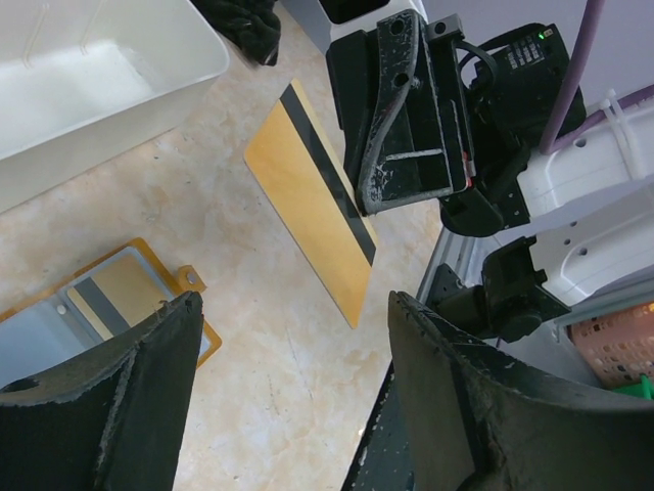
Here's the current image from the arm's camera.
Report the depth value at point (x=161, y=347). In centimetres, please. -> 10.1 centimeters
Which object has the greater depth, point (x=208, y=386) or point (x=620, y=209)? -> point (x=620, y=209)
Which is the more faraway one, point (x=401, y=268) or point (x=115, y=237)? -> point (x=401, y=268)
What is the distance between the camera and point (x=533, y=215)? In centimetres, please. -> 36.1 centimeters
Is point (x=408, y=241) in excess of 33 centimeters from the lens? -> yep
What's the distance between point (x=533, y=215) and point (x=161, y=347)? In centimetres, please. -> 33.2 centimeters
